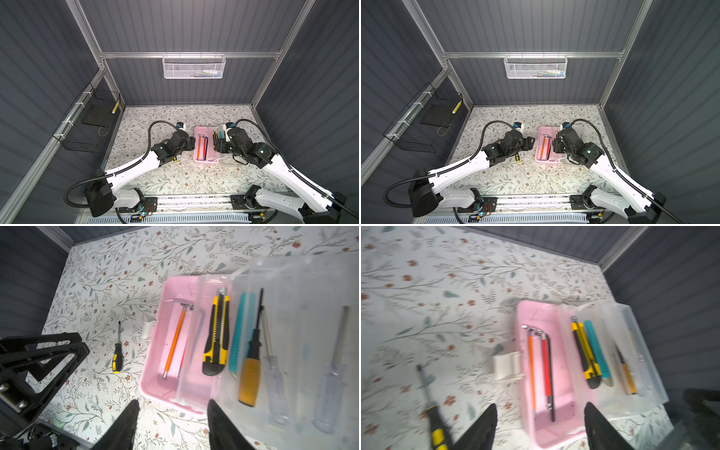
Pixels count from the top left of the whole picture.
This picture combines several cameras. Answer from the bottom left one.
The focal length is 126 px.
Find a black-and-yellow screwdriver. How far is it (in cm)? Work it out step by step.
Pixel: (117, 352)
Edges: (116, 373), (121, 329)
Size in the image = sqrt((121 - 116)^2 + (373 - 329)^2) = 44 px
Physical size: about 13.2 cm
Distance from the camera = focal length * physical size / size in the image = 126 * 13.2 / 44 = 37.8 cm
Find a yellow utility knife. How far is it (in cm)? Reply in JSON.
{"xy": [216, 334], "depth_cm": 22.5}
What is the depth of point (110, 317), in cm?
44.0
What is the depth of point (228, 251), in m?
0.355
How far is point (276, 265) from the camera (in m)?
0.184
